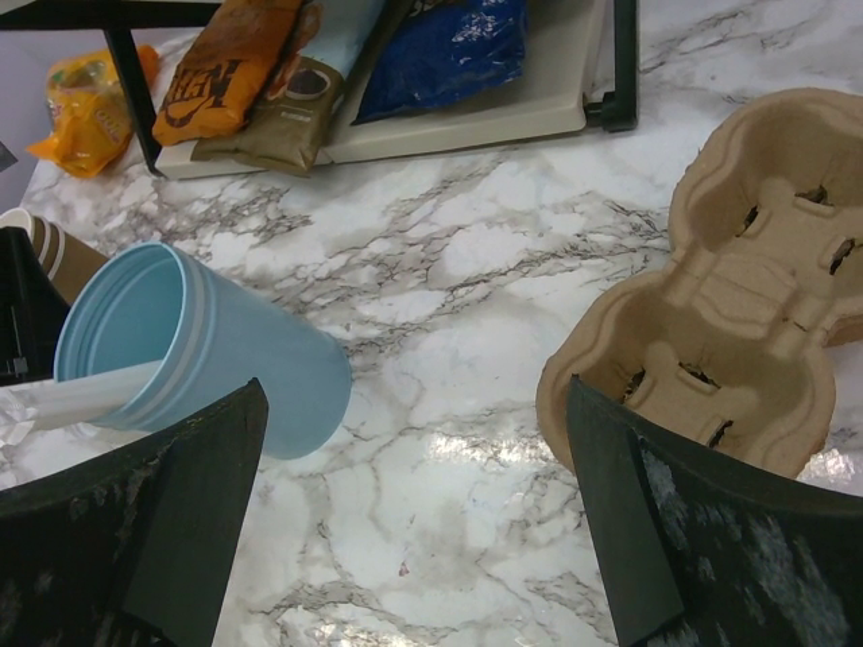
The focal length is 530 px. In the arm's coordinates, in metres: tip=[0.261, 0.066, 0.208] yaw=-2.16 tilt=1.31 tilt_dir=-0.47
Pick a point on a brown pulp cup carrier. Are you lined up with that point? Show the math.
Brown pulp cup carrier: at (708, 344)
Where the gripper would land if lowered straight down: (567, 479)
Offset right in the image ≈ 0.086 m
Offset up in the image ≈ 0.046 m
Image right, in the arm's axes = (cos(yaw), sin(yaw)) = (cos(-2.16), sin(-2.16)) = (-0.556, -0.831)
Image up, in the arm's axes = (-sin(yaw), cos(yaw)) = (0.831, -0.556)
Move = offset right · image right + offset up · image up = 0.086 · (-0.556, -0.831) + 0.046 · (0.831, -0.556) = (-0.010, -0.097) m
Target = tip + move = (0.261, 0.066) + (-0.010, -0.097) = (0.251, -0.031) m
Distance to move = √((-0.010)² + (-0.097)²) = 0.098 m
Lined up (within 0.02 m)? 0.098 ≥ 0.02, so no
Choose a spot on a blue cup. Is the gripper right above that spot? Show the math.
Blue cup: at (154, 306)
Where the gripper would land if lowered straight down: (567, 479)
Offset right in the image ≈ -0.234 m
Offset up in the image ≈ 0.112 m
Image right, in the arm's axes = (cos(yaw), sin(yaw)) = (cos(-2.16), sin(-2.16)) = (-0.556, -0.831)
Image up, in the arm's axes = (-sin(yaw), cos(yaw)) = (0.831, -0.556)
Move = offset right · image right + offset up · image up = -0.234 · (-0.556, -0.831) + 0.112 · (0.831, -0.556) = (0.223, 0.132) m
Target = tip + move = (0.261, 0.066) + (0.223, 0.132) = (0.484, 0.198) m
Distance to move = √(0.223² + 0.132²) = 0.259 m
Lined up (within 0.02 m)? 0.259 ≥ 0.02, so no
